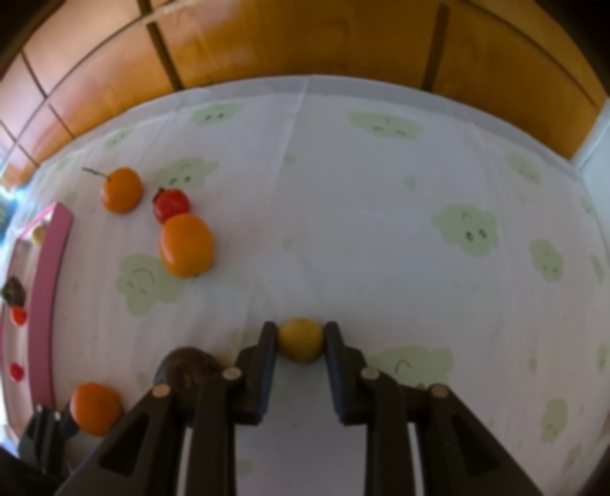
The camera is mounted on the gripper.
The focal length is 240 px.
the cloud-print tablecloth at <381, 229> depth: 14 centimetres
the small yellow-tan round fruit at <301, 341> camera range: 11 centimetres
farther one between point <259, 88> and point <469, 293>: point <259, 88>
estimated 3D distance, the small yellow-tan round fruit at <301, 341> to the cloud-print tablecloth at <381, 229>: 8 centimetres
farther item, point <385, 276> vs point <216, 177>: point <216, 177>
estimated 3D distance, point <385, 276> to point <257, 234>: 8 centimetres
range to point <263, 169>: 16 centimetres
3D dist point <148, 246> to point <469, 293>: 23 centimetres
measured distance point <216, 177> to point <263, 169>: 4 centimetres
